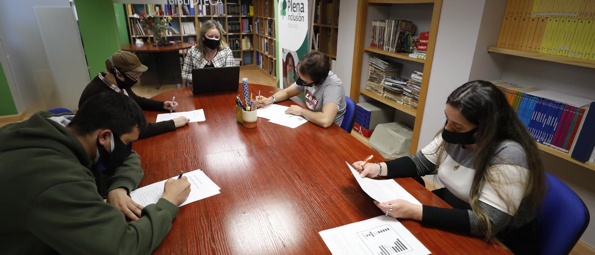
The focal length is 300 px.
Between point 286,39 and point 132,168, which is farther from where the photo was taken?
point 286,39

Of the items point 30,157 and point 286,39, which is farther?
point 286,39

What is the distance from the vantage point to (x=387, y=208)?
1.06 metres

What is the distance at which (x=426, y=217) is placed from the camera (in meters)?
1.04

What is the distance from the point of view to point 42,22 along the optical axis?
3.88m

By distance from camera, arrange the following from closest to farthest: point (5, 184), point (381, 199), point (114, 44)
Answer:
1. point (5, 184)
2. point (381, 199)
3. point (114, 44)

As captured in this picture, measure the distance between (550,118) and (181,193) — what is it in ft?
7.20

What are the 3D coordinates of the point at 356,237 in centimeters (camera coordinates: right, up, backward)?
(19, -36, -99)

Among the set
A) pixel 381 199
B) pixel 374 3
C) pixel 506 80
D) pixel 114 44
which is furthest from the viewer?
pixel 114 44

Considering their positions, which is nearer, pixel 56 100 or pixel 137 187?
pixel 137 187

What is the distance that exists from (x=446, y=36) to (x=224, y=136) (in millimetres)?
1921

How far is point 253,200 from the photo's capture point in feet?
3.78

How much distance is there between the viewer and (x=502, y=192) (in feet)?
3.36

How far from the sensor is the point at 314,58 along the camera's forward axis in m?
2.08

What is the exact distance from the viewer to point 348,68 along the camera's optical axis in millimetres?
3652

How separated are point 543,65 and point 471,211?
5.57ft

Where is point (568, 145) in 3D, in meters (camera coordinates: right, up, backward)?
(1.66, -0.11, -1.85)

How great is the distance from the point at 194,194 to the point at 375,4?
2.94 meters

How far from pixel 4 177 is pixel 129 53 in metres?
1.29

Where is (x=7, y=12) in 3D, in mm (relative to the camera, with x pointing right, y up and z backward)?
(-3641, 1443, -3766)

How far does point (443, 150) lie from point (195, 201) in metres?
1.08

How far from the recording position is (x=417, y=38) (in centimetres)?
296

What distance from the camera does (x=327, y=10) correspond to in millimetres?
4371
